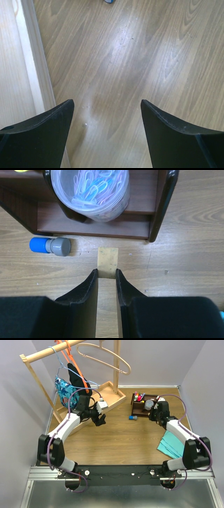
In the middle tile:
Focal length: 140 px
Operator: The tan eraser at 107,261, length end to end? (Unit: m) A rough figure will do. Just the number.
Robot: 0.03
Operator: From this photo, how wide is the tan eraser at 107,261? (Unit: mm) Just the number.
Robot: 22
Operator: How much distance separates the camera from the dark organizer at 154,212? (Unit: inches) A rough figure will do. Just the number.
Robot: 6
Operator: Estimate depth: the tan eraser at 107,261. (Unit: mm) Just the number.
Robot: 148
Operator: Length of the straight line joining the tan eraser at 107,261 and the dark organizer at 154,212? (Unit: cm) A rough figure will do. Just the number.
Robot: 7
